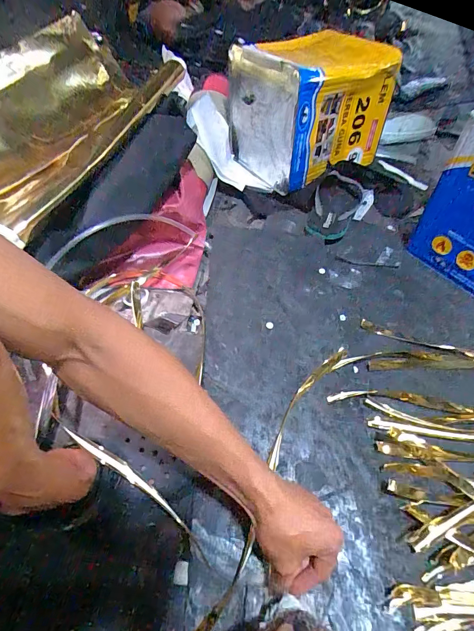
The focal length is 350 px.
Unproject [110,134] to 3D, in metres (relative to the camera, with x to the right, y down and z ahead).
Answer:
(-0.280, -0.401, 0.772)

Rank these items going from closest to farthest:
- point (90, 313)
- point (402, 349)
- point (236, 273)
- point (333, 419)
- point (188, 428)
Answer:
point (90, 313) → point (188, 428) → point (333, 419) → point (402, 349) → point (236, 273)

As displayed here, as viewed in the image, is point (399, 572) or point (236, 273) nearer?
point (399, 572)

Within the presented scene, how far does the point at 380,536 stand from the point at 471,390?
0.253 meters

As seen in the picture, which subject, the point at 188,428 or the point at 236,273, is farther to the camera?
the point at 236,273

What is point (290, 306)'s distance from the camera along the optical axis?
0.617 metres

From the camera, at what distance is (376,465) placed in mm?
469

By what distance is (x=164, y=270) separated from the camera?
2.216 feet

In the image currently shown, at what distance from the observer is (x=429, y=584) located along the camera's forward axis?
0.393 metres

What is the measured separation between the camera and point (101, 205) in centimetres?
65.5

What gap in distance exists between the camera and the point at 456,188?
1.846 ft

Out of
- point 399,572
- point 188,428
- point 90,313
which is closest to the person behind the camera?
point 90,313

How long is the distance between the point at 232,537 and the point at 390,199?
73.4 cm

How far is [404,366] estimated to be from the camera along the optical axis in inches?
21.29

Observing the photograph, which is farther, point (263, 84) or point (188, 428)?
point (263, 84)

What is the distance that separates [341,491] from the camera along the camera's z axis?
1.472ft

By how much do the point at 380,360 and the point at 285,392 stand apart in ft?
0.529

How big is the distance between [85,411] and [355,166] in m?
0.737

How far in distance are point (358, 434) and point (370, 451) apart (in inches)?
0.98

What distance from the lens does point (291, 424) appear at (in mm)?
501

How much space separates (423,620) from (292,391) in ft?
0.944

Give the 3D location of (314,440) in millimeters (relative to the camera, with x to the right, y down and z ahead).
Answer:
(108, 176, 489)

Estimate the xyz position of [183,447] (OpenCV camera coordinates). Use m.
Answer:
(-0.050, 0.124, 0.326)
